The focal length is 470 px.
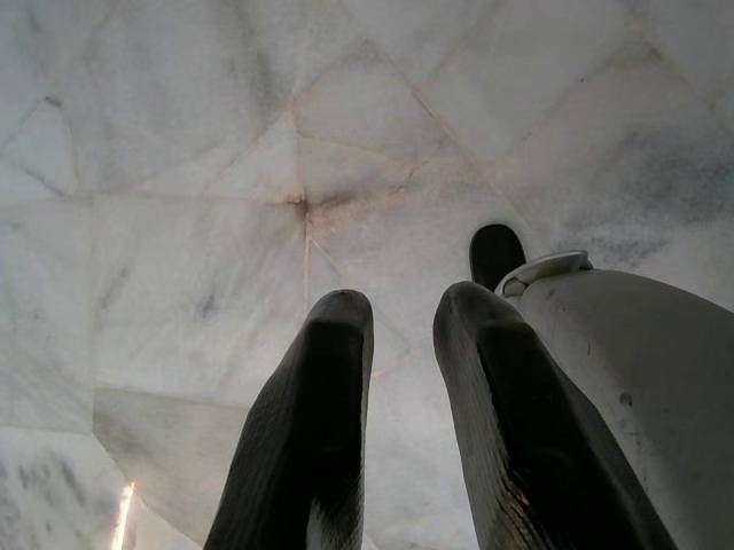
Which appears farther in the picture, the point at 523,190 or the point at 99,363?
the point at 99,363

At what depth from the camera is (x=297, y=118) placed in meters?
0.668

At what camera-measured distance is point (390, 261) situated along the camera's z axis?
65.7cm

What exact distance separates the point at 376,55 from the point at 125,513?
861 mm

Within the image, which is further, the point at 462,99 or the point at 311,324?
the point at 462,99

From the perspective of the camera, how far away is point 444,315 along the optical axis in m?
0.094

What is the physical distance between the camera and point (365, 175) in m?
0.655

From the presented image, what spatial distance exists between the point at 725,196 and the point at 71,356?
3.352 feet

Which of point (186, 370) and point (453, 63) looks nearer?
point (453, 63)

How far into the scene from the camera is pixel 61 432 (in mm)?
823

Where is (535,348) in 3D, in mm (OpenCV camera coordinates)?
(25, 11, 69)

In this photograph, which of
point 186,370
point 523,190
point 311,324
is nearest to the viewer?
point 311,324

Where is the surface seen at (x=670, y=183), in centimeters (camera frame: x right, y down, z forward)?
(38.3, -12.0, 58.2)

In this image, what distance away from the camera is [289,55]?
0.663 m

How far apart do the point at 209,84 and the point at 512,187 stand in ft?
1.545

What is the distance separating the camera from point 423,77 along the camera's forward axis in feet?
2.059

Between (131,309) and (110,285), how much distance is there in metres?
0.055

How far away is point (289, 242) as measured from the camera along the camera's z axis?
27.02 inches

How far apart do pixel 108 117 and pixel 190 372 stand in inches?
17.13

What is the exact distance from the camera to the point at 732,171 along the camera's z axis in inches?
22.35

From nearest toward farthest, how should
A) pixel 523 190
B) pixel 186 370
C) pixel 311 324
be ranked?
pixel 311 324 < pixel 523 190 < pixel 186 370

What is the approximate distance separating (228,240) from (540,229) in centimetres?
45.3

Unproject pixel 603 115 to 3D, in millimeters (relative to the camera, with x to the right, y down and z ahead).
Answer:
(302, -210, 589)
